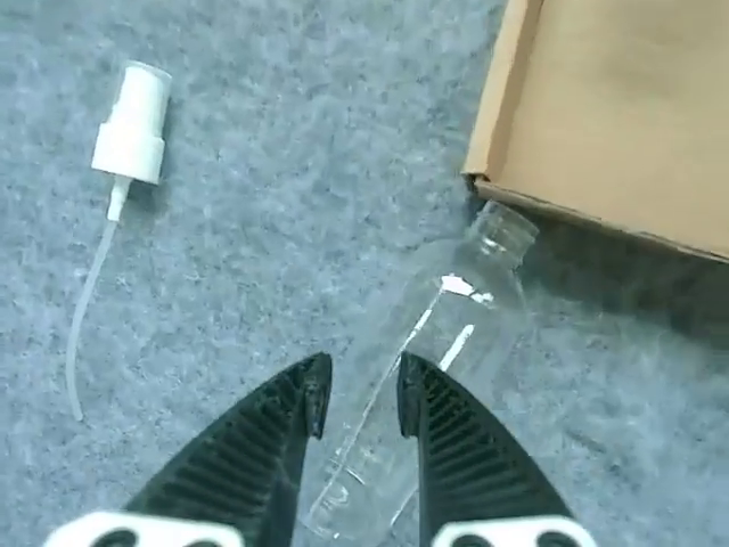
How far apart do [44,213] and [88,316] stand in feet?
0.153

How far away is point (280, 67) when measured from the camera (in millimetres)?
186

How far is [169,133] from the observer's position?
0.198m

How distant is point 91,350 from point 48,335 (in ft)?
0.073

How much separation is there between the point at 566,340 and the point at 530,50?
0.093m

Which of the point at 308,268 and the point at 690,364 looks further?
the point at 308,268

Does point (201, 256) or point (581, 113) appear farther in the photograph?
point (201, 256)

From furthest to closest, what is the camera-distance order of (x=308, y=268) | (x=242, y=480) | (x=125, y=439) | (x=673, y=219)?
(x=125, y=439) > (x=308, y=268) > (x=673, y=219) > (x=242, y=480)

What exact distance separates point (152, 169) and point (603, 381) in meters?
0.172

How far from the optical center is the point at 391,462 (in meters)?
0.183

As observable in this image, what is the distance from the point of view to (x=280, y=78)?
0.612ft

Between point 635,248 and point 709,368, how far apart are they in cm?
4.3

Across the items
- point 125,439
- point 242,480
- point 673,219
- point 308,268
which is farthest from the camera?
point 125,439

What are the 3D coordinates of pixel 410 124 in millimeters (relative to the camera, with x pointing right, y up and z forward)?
(11, 51, 177)

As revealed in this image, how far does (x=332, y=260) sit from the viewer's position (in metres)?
0.185

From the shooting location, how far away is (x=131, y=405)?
8.17 inches

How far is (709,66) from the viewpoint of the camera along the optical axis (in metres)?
0.154

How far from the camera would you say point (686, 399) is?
16.1 centimetres

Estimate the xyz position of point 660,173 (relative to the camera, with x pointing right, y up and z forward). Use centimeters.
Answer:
(8.7, 3.1, 15.8)

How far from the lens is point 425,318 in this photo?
17.8cm

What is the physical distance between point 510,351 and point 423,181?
65 millimetres

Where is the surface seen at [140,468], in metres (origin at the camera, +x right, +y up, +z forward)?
(-0.096, -0.079, 0.208)

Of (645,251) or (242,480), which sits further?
(645,251)
